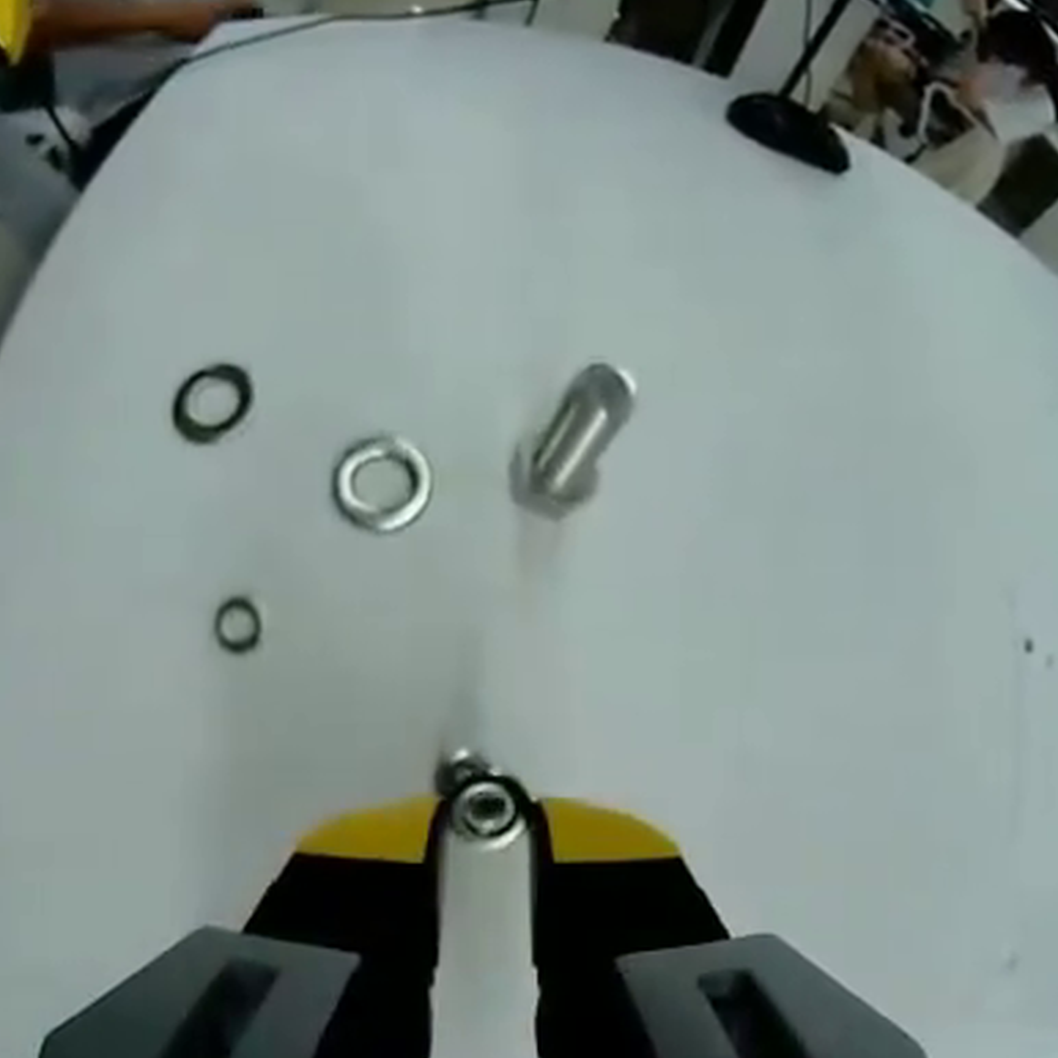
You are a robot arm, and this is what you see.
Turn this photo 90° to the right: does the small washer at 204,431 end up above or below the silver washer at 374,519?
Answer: above
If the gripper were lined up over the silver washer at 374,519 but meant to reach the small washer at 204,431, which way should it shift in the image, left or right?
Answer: left
